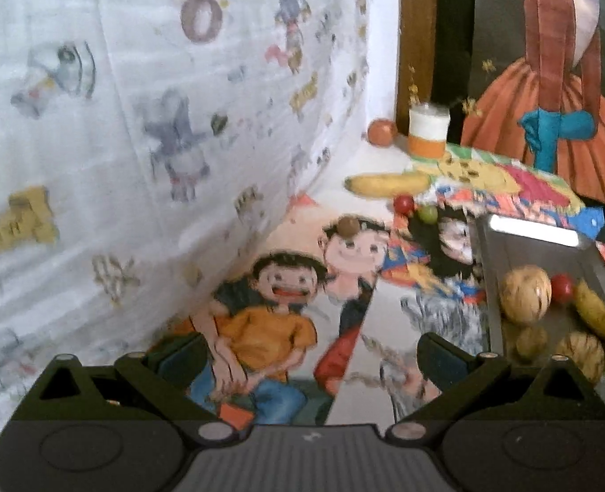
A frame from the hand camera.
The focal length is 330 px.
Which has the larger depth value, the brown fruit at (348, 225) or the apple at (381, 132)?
the apple

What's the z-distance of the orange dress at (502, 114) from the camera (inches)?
29.9 in

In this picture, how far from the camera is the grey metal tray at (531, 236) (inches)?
15.2 in

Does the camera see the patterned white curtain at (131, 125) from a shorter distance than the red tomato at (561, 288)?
yes

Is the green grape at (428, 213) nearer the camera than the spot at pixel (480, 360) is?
no

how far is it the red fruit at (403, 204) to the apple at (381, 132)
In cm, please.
29.6 cm

